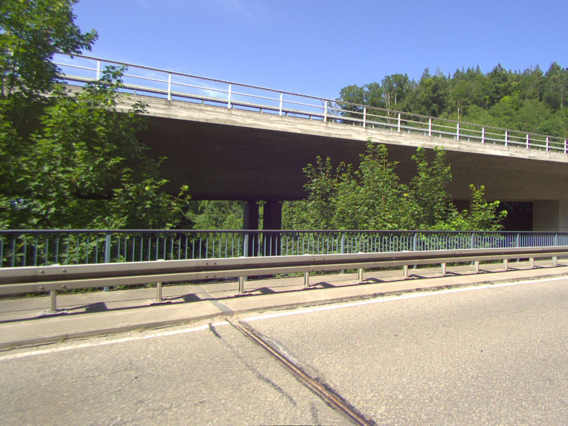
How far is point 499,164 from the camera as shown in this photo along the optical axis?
28050mm

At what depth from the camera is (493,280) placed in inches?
307

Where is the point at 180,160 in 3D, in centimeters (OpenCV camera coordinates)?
(-518, -254, 1769)

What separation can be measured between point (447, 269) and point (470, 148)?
49.8 feet

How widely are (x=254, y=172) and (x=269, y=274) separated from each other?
1283cm

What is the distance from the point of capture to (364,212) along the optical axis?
413 inches

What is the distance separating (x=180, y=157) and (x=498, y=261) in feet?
47.0

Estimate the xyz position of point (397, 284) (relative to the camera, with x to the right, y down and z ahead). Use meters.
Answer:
(2.20, 1.33, 6.66)

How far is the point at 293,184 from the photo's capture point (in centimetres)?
2120

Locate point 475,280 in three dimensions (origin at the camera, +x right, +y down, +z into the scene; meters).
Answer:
(4.35, 1.46, 7.79)

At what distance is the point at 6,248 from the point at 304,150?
52.5 ft

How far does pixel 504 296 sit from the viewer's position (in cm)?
619

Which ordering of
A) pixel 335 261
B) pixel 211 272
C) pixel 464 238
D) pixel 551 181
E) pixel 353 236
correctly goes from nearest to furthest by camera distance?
pixel 211 272 < pixel 335 261 < pixel 353 236 < pixel 464 238 < pixel 551 181

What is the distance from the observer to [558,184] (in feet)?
109

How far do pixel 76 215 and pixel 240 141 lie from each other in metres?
11.5

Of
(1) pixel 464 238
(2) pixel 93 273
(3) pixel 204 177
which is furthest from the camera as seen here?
(3) pixel 204 177

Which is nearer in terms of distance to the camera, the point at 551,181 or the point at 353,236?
the point at 353,236

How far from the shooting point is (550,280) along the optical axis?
26.8 ft

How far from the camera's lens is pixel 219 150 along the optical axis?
60.0 feet

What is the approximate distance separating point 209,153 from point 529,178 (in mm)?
28858

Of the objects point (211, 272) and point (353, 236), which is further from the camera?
point (353, 236)

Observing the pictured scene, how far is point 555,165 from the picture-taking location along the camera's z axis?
95.4 feet

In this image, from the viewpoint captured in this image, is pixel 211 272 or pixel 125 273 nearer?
pixel 125 273
